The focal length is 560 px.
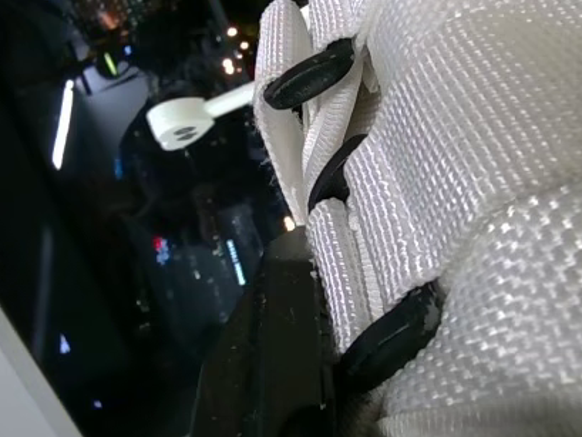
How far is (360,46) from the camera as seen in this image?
8.3cm

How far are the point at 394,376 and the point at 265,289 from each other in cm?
1.9

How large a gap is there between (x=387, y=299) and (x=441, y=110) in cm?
2.2

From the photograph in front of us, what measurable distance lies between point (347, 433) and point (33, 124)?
2.863ft

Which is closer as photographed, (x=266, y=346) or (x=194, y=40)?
(x=266, y=346)

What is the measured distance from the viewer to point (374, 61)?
79 millimetres

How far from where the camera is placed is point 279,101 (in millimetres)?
87

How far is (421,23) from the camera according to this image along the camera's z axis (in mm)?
67

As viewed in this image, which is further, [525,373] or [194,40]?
[194,40]

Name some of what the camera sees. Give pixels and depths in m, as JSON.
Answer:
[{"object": "white woven straps", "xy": [515, 137], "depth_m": 0.054}]

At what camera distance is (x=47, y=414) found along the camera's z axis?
2.142ft

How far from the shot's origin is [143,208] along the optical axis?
2.964ft

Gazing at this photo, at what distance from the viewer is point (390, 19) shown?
0.07 meters

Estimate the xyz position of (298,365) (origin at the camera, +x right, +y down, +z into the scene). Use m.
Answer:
(0.001, 0.017, 0.063)

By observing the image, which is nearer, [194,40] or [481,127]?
[481,127]

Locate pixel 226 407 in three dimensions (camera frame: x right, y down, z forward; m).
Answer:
(-0.007, 0.021, 0.064)

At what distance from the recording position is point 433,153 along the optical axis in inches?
2.36
